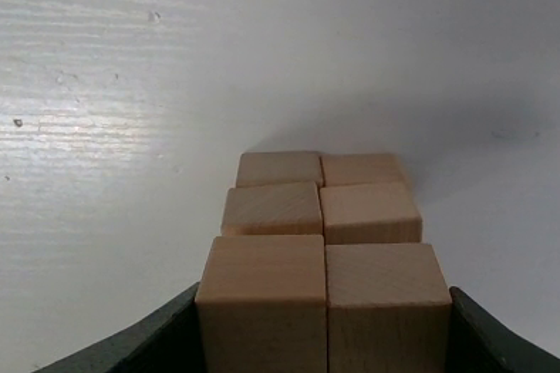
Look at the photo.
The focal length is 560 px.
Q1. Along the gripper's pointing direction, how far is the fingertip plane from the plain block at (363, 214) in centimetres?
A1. Approx. 3.0 centimeters.

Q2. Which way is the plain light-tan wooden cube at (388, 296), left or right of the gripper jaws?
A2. Right.

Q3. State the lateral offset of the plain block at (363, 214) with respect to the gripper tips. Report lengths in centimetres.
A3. Right 0.9 centimeters.

